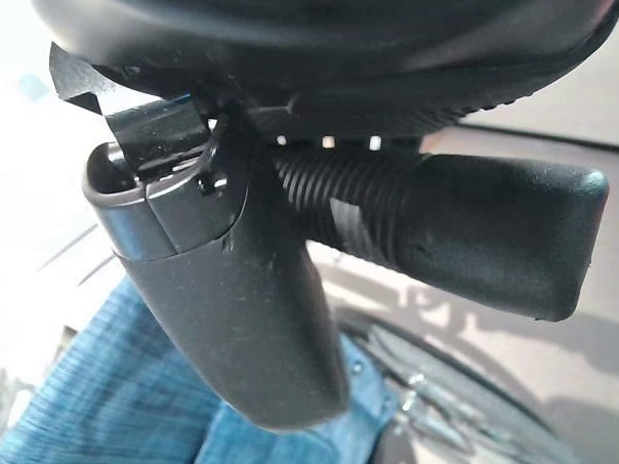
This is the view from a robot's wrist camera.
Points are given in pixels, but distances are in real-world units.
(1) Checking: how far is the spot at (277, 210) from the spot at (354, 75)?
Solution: 1.3 in.
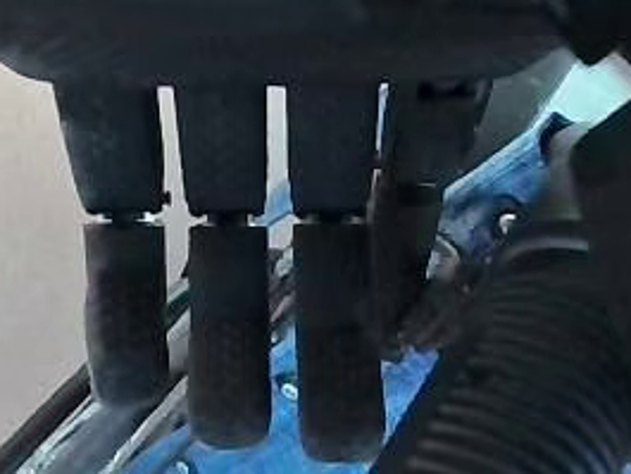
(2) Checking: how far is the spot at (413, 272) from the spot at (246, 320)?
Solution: 1.3 in.
